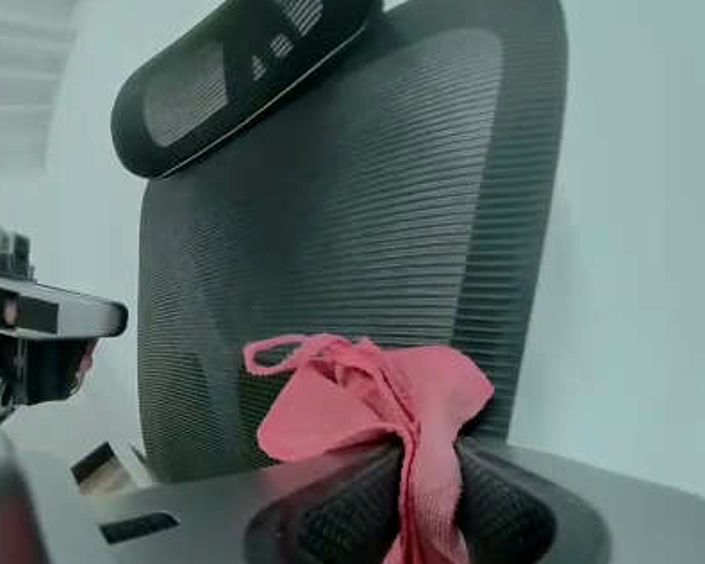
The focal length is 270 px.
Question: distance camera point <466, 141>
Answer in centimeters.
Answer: 11.9 cm

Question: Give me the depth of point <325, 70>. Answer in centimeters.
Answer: 18.0 cm

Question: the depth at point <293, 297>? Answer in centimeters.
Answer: 17.9 cm

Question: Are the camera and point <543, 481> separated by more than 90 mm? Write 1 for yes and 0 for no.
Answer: 0

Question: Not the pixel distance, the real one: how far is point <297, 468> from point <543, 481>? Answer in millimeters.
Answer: 73 mm

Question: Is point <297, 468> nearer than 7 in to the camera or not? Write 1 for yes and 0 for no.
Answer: 1

